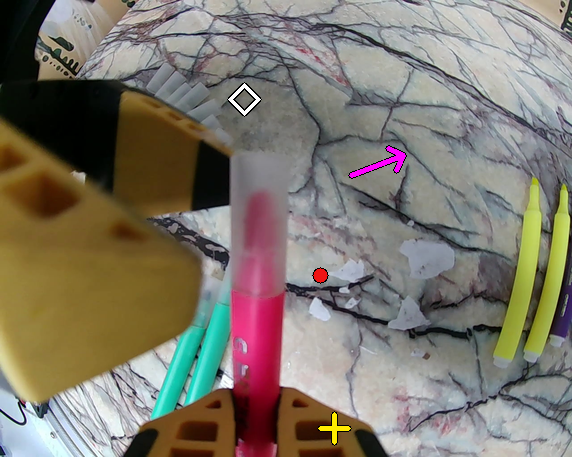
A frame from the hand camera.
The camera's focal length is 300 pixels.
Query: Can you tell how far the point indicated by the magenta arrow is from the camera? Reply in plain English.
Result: I'd estimate 17.7 centimeters.
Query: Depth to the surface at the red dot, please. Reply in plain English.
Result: Looks like 18.1 centimeters.
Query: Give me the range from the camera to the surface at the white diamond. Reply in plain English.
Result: Somewhere near 23.7 centimeters.
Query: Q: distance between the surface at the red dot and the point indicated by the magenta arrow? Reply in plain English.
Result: Estimated: 9.6 centimeters.
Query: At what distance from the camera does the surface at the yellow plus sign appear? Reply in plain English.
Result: Maybe 6.2 centimeters.
